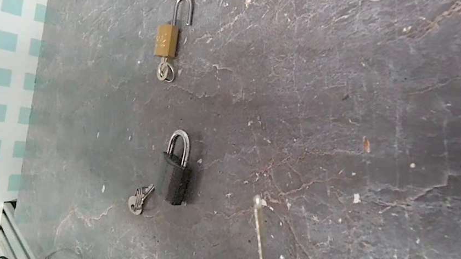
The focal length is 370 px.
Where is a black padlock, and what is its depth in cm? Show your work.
Position in the image: (172, 183)
Edge pixels: (168, 203), (183, 131)
Apparent size = sqrt((183 - 168)**2 + (203 - 131)**2) = 74 px
Physical size ~ 5.4 cm
Distance = focal length * physical size / apparent size = 370 * 5.4 / 74 = 27.0 cm
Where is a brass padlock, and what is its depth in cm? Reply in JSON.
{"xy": [165, 48], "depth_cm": 30.6}
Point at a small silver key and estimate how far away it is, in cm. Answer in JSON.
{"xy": [136, 201], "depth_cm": 32.7}
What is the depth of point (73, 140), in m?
0.465
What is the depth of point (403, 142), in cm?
16.7
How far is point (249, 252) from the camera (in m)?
0.229
